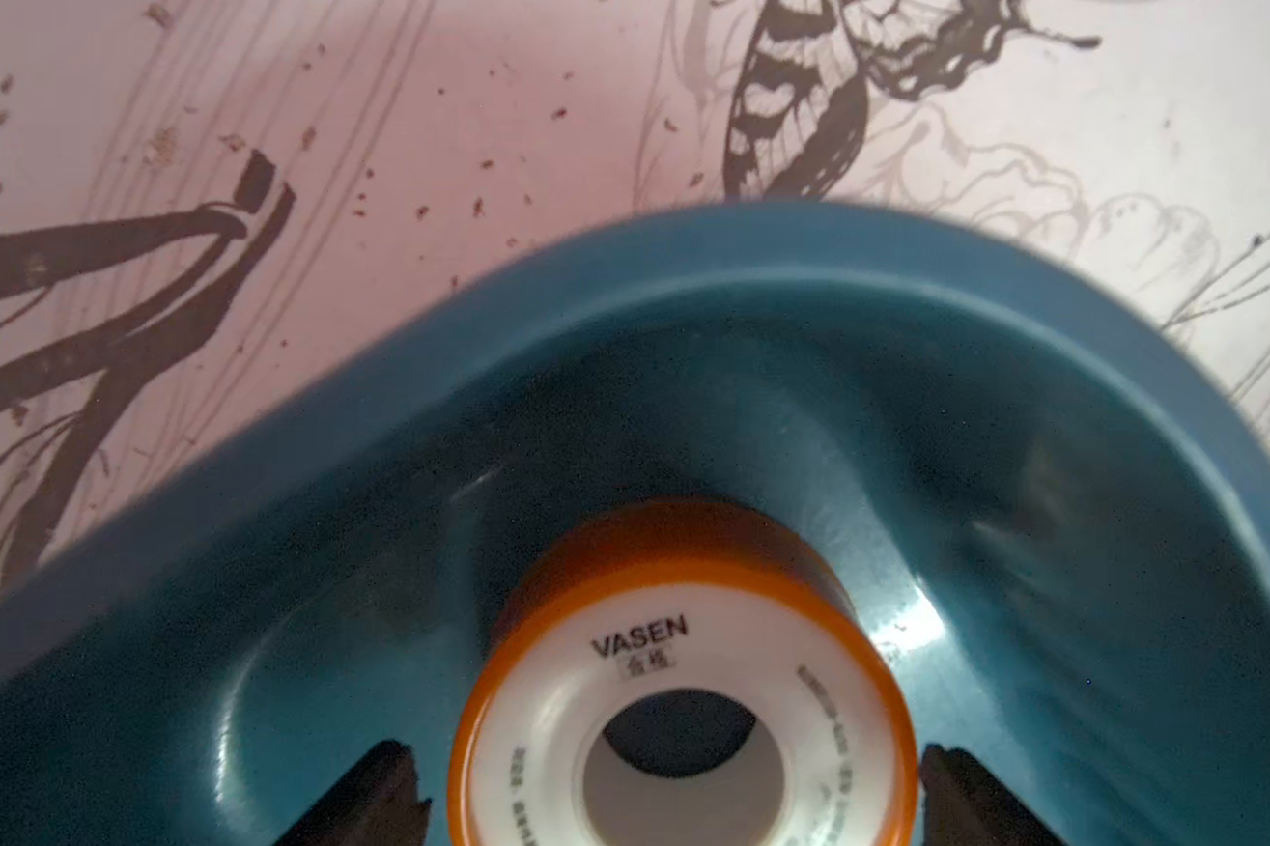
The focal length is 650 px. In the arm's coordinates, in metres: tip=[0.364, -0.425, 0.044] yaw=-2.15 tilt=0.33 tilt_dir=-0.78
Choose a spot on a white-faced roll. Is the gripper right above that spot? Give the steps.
White-faced roll: at (695, 753)
Where the gripper would land: (667, 701)
Error right in the image ≈ 0.005 m
Error up in the image ≈ -0.010 m
Image right, in the arm's axes = (cos(yaw), sin(yaw)) = (cos(-2.15), sin(-2.15)) = (-0.547, -0.837)
Image up, in the arm's axes = (-sin(yaw), cos(yaw)) = (0.837, -0.547)
Move = error right × image right + error up × image up = 0.005 × (-0.547, -0.837) + (-0.010) × (0.837, -0.547) = (-0.011, 0.001) m
Target = tip + move = (0.364, -0.425) + (-0.011, 0.001) = (0.353, -0.424) m
Length of the move = √((-0.011)² + 0.001²) = 0.011 m
Lined up (within 0.02 m)? 0.011 < 0.02, so yes
